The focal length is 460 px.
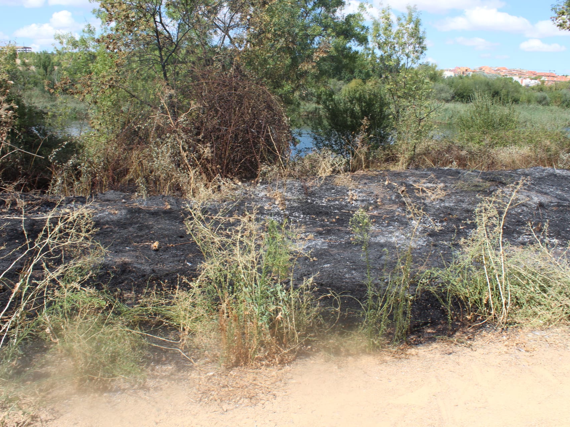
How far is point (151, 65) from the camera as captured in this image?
793 centimetres

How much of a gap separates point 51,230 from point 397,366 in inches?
130

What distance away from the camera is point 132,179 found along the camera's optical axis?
6780mm

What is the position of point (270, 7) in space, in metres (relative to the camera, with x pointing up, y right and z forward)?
(3.85, -0.27, 8.64)

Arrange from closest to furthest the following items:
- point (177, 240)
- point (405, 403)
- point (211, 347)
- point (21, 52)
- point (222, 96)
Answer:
point (405, 403) < point (211, 347) < point (177, 240) < point (222, 96) < point (21, 52)

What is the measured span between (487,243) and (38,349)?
338 centimetres

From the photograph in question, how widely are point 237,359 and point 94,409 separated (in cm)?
89

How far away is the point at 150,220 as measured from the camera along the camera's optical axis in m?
4.97

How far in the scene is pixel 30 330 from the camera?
10.0ft

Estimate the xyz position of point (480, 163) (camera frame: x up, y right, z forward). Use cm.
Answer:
(92, 361, 852)

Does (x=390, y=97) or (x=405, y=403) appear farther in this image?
(x=390, y=97)

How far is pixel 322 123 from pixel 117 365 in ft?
25.0

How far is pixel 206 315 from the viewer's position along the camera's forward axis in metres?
3.26

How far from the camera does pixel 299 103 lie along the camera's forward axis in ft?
32.1

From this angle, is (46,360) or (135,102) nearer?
(46,360)

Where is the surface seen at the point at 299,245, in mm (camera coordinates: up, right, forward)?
(-285, 124, 4092)

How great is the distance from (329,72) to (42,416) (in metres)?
10.5

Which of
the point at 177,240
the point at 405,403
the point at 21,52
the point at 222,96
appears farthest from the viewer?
the point at 21,52

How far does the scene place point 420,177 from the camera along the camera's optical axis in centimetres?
670

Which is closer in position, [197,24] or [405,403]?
[405,403]

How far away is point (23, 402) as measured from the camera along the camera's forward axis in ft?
8.82

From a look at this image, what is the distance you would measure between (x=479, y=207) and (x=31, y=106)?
6.27m

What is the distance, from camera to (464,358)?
3148mm
